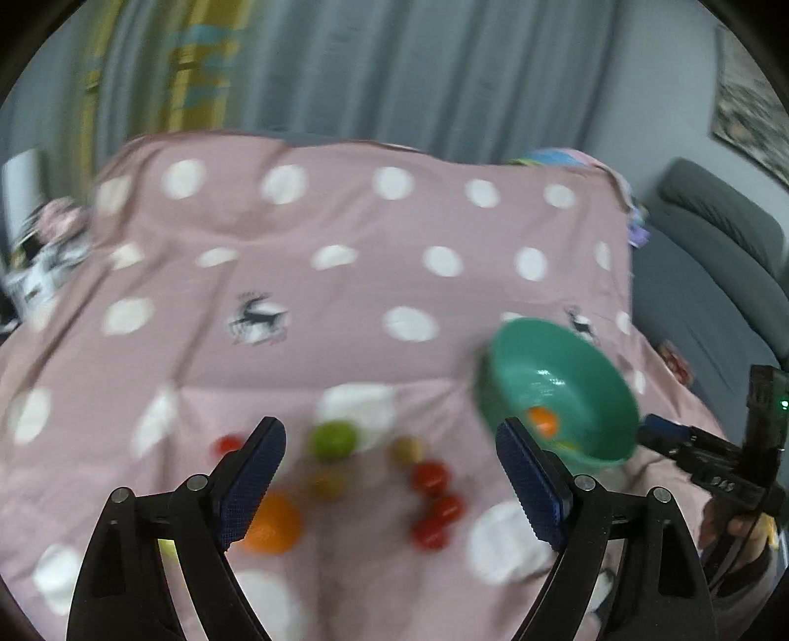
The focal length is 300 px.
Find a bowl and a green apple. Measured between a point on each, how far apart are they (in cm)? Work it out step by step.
Bowl: pixel (582, 365), depth ≈ 35.0 cm
Green apple: pixel (333, 440), depth ≈ 22.7 cm
Offset across the image ≈ 30.5 cm
Depth offset = 35.0 - 22.7 = 12.3 cm
Total distance = √(offset across the image² + depth offset²) = √(30.5² + 12.3²) = 32.9 cm
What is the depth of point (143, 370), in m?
0.238
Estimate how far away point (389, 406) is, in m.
0.279
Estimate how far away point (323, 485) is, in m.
0.202
